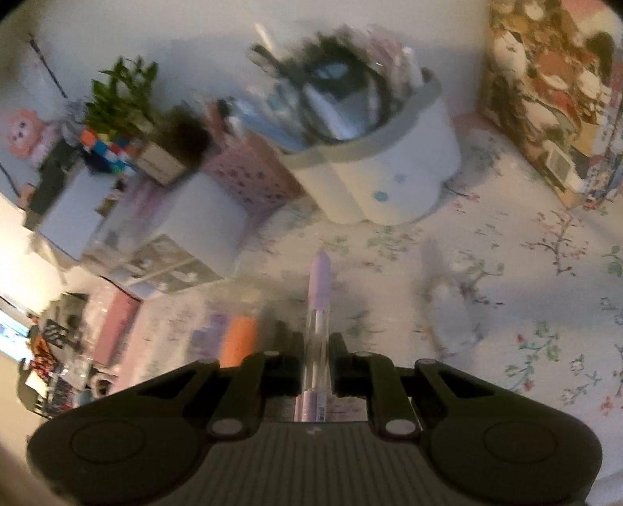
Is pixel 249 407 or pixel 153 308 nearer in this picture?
pixel 249 407

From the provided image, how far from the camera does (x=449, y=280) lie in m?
0.18

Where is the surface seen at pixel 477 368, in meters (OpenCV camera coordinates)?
(0.096, 0.065, 0.140)

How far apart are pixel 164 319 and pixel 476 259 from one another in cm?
36.6

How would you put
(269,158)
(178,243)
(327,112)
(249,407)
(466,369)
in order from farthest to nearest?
(269,158) > (178,243) > (327,112) > (466,369) > (249,407)

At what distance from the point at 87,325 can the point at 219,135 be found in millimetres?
616

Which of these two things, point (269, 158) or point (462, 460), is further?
point (269, 158)

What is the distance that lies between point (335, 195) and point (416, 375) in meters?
0.18

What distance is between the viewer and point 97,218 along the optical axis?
0.30 m

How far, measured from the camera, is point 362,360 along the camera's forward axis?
0.304 feet

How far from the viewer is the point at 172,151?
28.8cm

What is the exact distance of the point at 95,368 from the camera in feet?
1.86

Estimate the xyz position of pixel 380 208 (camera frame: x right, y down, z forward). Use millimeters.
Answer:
(52, -34, 219)

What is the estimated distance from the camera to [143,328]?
0.38m

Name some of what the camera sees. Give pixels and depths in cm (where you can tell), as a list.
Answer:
- lilac-capped clear pen [318,313]
- white pen holder [374,183]: 19.9 cm

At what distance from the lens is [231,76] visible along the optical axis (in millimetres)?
277

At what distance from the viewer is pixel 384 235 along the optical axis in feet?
0.78

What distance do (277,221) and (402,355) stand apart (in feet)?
0.62
